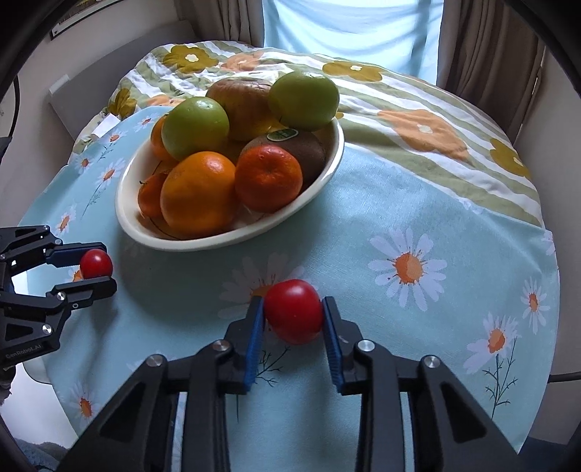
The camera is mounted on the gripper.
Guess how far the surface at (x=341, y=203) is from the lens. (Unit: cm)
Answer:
16.4 centimeters
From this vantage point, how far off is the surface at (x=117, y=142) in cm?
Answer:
26.6 centimeters
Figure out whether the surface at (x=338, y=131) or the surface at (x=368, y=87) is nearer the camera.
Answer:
The surface at (x=338, y=131)
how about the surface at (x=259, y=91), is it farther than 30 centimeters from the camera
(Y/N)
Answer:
N
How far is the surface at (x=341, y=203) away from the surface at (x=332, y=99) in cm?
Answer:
8.1 centimeters
